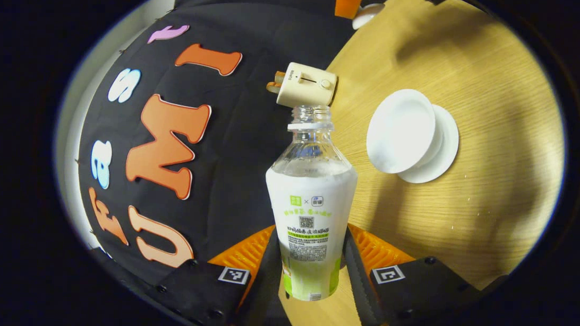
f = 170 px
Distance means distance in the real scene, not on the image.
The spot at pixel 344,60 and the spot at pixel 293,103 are 26.6 cm apart.
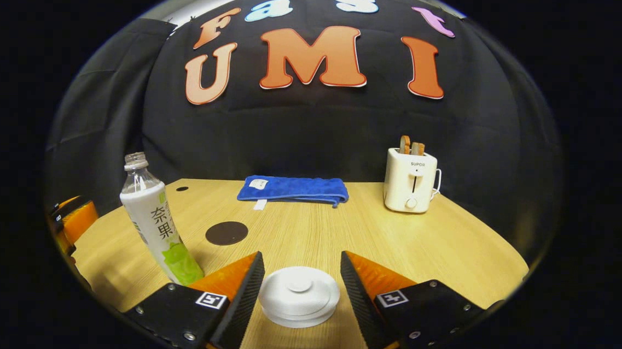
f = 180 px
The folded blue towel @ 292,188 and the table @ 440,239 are 46.2 cm apart.
